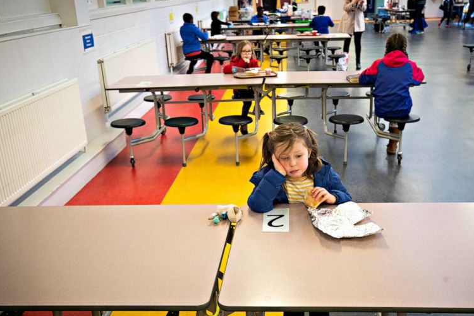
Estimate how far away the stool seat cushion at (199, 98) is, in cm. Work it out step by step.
Opposite edges: (187, 98), (214, 98)
Actual size ≈ 32.9 cm
Apparent size = 214 - 187 = 27 px
Focal length ≈ 480 px
Distance = focal length · actual size / apparent size = 480 · 32.9 / 27 = 584.9 cm
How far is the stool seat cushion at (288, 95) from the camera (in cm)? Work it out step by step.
Opposite edges: (276, 96), (304, 93)
Actual size ≈ 32.6 cm
Apparent size = √((304 - 276)² + (96 - 93)²) = 28 px
Distance = focal length · actual size / apparent size = 480 · 32.6 / 28 = 558.9 cm
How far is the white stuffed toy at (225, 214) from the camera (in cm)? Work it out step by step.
Opposite edges: (208, 218), (242, 215)
Actual size ≈ 13.5 cm
Apparent size = √((242 - 208)² + (218 - 215)²) = 34 px
Distance = focal length · actual size / apparent size = 480 · 13.5 / 34 = 190.6 cm
